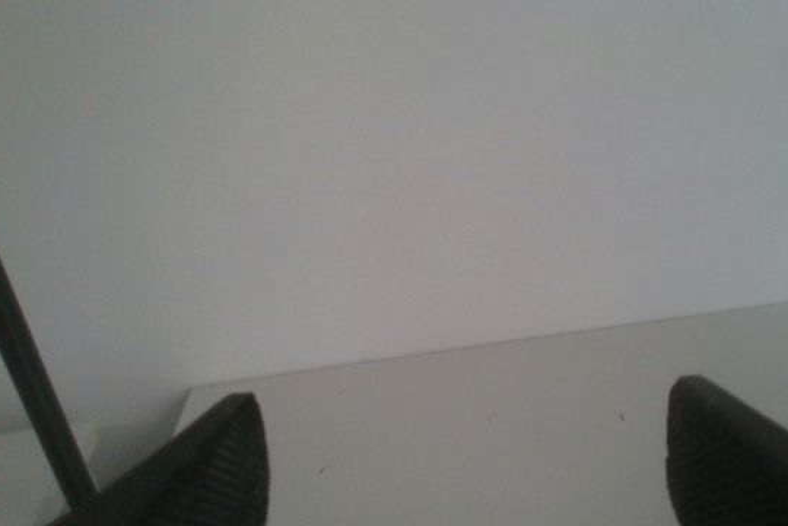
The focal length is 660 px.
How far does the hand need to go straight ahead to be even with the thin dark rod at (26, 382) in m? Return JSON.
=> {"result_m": 0.247}
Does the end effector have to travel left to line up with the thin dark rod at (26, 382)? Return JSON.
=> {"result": true}
